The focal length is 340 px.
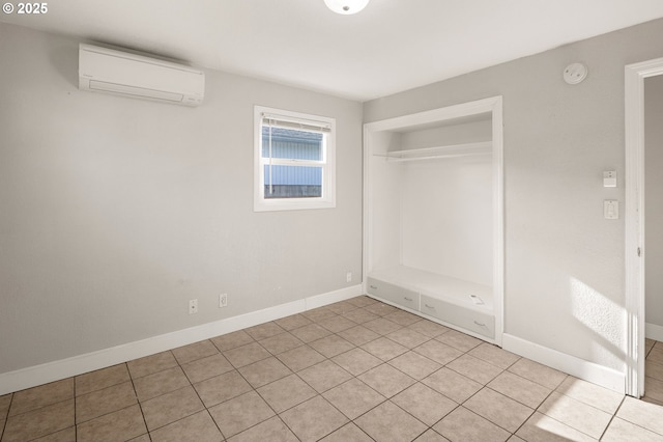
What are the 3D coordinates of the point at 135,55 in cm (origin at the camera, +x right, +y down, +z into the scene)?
(-147, -123, 254)

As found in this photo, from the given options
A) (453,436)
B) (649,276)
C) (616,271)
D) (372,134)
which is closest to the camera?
(453,436)

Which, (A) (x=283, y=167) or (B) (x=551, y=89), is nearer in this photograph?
(B) (x=551, y=89)

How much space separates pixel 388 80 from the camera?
11.3 feet

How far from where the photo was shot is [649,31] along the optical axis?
2.21 m

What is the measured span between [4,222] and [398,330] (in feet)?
10.7

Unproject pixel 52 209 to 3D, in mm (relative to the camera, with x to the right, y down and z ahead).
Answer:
(-2022, -86, 2457)

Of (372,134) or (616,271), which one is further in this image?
(372,134)

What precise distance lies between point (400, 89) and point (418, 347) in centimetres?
269

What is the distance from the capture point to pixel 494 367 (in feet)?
8.75

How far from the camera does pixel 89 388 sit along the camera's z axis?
7.88 feet

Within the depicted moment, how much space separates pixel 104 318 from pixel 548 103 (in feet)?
12.7

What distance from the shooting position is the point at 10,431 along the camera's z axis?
1974 mm

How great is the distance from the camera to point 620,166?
2332 millimetres

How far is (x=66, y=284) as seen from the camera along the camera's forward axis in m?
2.53

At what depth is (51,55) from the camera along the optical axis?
243 centimetres

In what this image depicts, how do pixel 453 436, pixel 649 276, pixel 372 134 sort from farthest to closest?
1. pixel 372 134
2. pixel 649 276
3. pixel 453 436

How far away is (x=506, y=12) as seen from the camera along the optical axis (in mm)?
2127

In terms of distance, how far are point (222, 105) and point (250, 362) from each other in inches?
91.2

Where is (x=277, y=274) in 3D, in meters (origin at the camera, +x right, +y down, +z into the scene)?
(-0.59, 0.58, 3.66)

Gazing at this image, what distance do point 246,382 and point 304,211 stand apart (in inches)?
75.2

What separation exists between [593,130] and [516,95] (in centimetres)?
66
